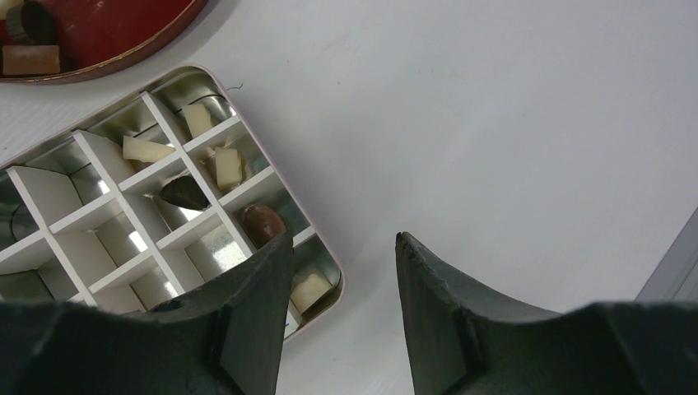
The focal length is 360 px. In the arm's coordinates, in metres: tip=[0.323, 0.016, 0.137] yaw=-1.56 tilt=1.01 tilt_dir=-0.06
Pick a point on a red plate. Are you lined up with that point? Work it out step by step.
Red plate: pixel (112, 30)
Where the gripper would land if it went straight down: (325, 240)
Gap right in the image ≈ -0.167 m
Gap up in the image ≈ 0.160 m
Image right, in the arm's axes = (cos(yaw), sin(yaw)) = (cos(-1.56), sin(-1.56)) = (0.011, -1.000)
Image up, in the arm's axes = (-sin(yaw), cos(yaw)) = (1.000, 0.011)
Move = gap right * image right + gap up * image up = -0.167 * (0.011, -1.000) + 0.160 * (1.000, 0.011) = (0.158, 0.169) m
Target = tip + move = (0.323, 0.016) + (0.158, 0.169) = (0.481, 0.185) m
Distance to move = sqrt(0.158^2 + 0.169^2) = 0.231 m
Lined up (within 0.02 m)? 0.231 >= 0.02, so no
